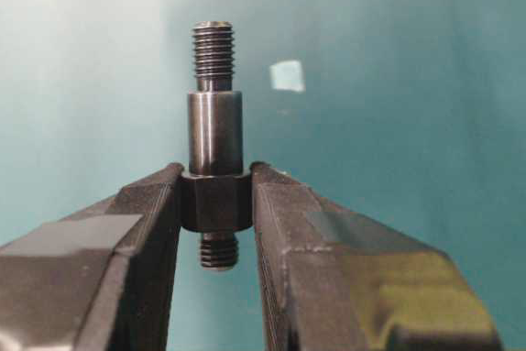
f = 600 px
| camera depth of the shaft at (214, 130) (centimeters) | 15.4 |
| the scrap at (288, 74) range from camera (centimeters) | 24.8 |
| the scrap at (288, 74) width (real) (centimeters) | 1.4 |
